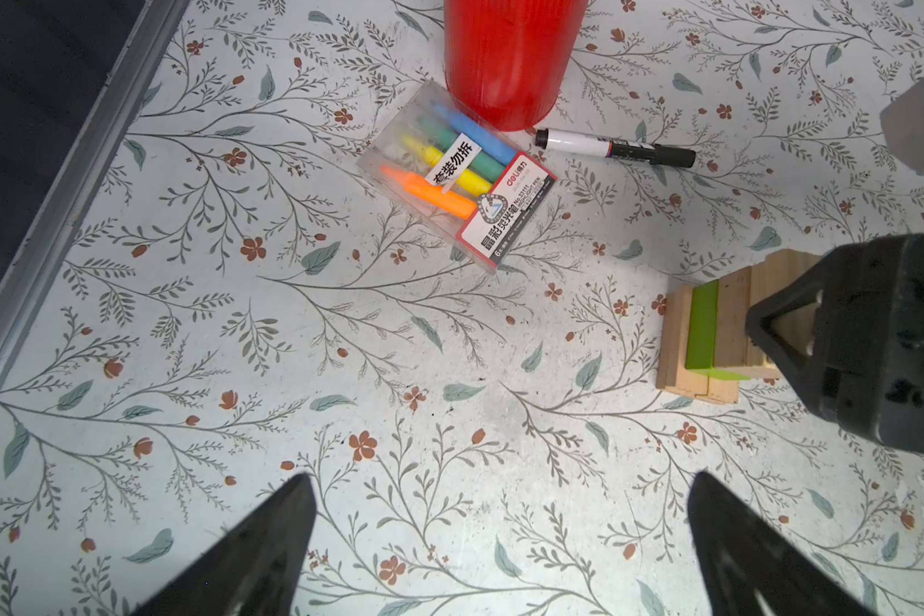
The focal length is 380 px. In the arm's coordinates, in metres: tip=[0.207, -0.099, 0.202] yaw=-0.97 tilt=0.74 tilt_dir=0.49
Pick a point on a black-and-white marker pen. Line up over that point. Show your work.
Black-and-white marker pen: pixel (614, 147)
Where the gripper would land: (468, 428)
Gap right in the image ~ 0.123 m
Gap up in the image ~ 0.218 m
Image right, in the arm's axes = (cos(yaw), sin(yaw)) = (cos(-0.97), sin(-0.97)) = (0.565, -0.825)
Image up, in the arm's axes = (-sin(yaw), cos(yaw)) = (0.825, 0.565)
Move = gap right * image right + gap up * image up = 0.123 * (0.565, -0.825) + 0.218 * (0.825, 0.565) = (0.249, 0.022) m
Target = tip + move = (0.207, -0.099) + (0.249, 0.022) = (0.456, -0.077) m
Distance to move = sqrt(0.249**2 + 0.022**2) = 0.250 m
Lined up before the move (within 0.02 m)? 0.250 >= 0.02, so no
